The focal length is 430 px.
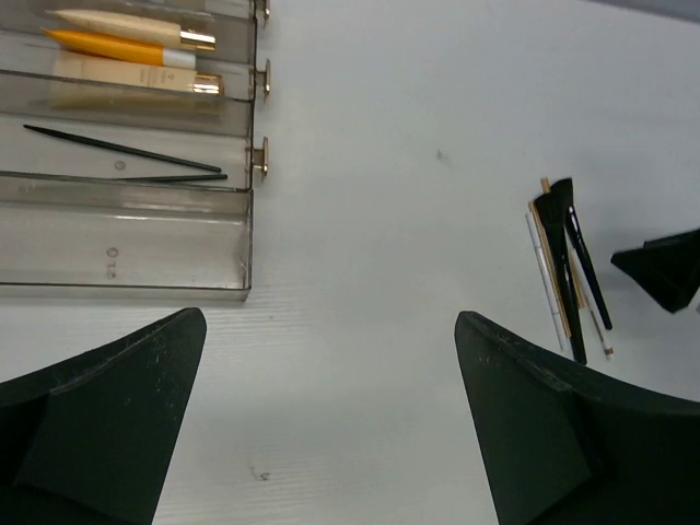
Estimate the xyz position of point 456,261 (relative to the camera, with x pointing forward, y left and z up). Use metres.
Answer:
(0.436, -0.113, 0.008)

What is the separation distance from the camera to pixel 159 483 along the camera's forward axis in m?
0.115

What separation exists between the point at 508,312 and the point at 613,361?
13.6cm

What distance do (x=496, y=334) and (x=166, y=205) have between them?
1.060ft

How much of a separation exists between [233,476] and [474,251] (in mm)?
308

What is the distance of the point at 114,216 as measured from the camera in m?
0.358

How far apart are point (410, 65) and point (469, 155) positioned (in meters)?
0.122

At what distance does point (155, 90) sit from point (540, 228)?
1.322 feet

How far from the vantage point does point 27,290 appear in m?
0.331

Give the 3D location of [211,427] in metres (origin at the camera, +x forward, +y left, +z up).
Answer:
(0.344, 0.108, -0.128)

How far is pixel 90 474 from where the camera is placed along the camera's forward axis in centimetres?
8.4

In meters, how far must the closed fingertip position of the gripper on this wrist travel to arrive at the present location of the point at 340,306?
0.245

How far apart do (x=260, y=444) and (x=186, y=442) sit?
0.059 metres

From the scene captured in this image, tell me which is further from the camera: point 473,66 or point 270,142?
point 473,66

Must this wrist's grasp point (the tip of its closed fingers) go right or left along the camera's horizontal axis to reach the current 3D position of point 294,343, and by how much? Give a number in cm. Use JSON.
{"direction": "left", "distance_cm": 3.9}

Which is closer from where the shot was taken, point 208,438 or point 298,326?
point 208,438

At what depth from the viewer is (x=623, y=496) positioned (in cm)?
6.4

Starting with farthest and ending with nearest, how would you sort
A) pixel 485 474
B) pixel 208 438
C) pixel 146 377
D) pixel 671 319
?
pixel 671 319, pixel 485 474, pixel 208 438, pixel 146 377

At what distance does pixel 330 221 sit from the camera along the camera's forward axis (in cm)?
41.0

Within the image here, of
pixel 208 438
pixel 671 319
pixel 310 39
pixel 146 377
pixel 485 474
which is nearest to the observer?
pixel 146 377

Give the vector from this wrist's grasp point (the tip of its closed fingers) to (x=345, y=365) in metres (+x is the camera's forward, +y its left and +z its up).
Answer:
(0.233, -0.005, -0.069)

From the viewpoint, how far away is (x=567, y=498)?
0.076m

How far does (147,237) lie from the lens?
0.362 meters

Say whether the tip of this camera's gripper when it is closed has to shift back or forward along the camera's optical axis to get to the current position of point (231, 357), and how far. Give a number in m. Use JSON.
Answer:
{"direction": "forward", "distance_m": 0.210}

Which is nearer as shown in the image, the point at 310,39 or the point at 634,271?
the point at 634,271

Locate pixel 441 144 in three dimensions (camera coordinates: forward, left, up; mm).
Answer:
(463, -104, 135)

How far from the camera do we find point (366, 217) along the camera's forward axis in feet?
1.381
